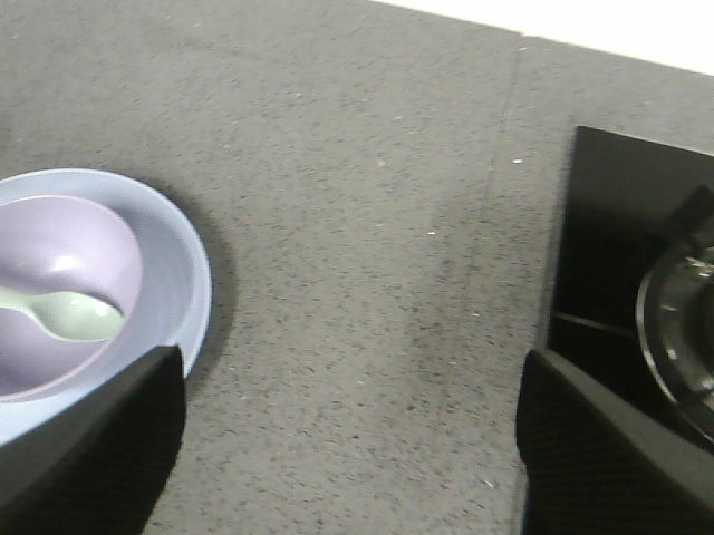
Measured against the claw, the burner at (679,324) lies right.
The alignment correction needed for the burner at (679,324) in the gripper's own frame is 8.8 inches right and 4.5 inches down.
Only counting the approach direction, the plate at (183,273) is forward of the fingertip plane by 10.2 inches.
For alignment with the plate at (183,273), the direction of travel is left.
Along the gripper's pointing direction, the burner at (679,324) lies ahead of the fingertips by 9.4 inches.
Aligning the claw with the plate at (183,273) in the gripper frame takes 4.8 inches left and 3.3 inches down.
